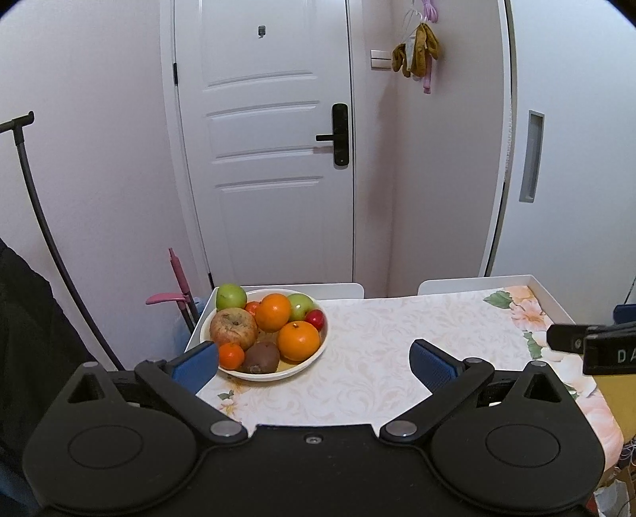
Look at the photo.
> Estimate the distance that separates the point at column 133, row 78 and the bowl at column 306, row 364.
Just about 1156 mm.
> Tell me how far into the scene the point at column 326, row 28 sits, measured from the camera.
It's 915 mm away.
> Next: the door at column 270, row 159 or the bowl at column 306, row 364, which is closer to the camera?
The bowl, by the look of it.
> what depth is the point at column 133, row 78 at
768 mm or so.
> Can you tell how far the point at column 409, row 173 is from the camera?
Its depth is about 1059 mm.
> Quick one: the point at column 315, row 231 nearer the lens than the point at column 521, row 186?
nope
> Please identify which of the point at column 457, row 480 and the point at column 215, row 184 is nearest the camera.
The point at column 457, row 480, by the look of it.
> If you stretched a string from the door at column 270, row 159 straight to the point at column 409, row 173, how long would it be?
Estimated: 595 mm.
